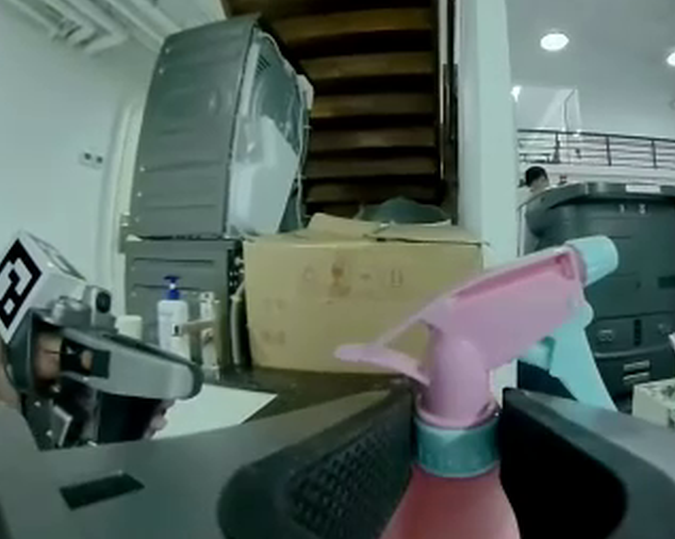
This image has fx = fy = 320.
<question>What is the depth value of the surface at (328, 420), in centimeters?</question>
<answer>It's about 8.9 centimeters away.</answer>
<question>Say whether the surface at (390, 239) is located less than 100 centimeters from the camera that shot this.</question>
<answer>Yes.</answer>
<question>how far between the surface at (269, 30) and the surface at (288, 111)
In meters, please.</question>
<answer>About 0.343 meters apart.</answer>
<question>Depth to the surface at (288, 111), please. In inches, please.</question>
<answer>It's roughly 53.3 inches from the lens.</answer>
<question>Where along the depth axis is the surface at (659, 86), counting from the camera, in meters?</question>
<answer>Roughly 2.258 meters.</answer>
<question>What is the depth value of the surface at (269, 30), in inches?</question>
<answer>The camera is 44.3 inches from the surface at (269, 30).</answer>
